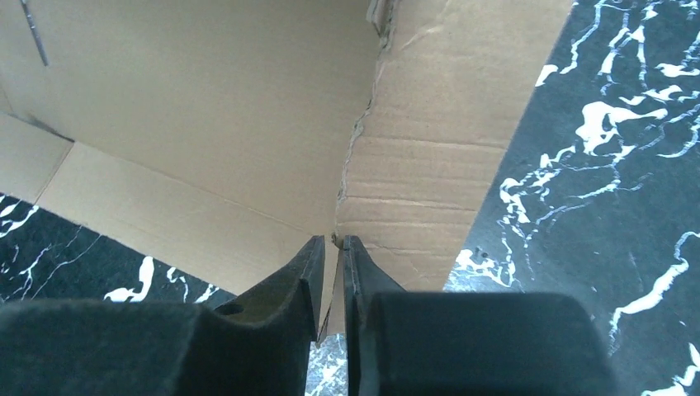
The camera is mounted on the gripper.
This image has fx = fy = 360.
[request] Okay, how far behind the spot at pixel (461,173) does the spot at pixel (607,153) sit?
[reply] 10.9 cm behind.
[request] The spot at pixel (140,296) is how far from the spot at pixel (607,153)?
[reply] Close to 33.9 cm.
[request] Ranking the spot at pixel (481,252) and the spot at pixel (348,268) by distance from the camera, which comes out farther?
[reply] The spot at pixel (481,252) sits farther back.
